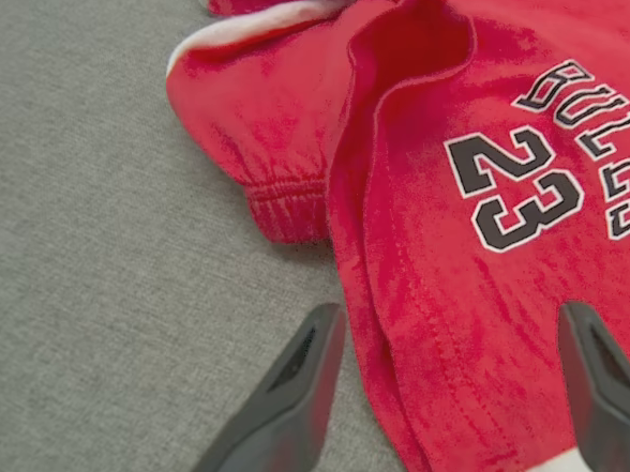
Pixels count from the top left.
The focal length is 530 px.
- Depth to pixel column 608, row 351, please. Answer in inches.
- Roughly 3.2 inches from the viewpoint.
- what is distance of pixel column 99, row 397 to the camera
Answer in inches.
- It's 5.4 inches away.
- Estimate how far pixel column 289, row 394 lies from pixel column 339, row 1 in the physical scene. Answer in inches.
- Just about 7.3 inches.
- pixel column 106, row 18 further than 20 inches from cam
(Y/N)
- N.
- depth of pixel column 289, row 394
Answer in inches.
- Depth: 3.3 inches.
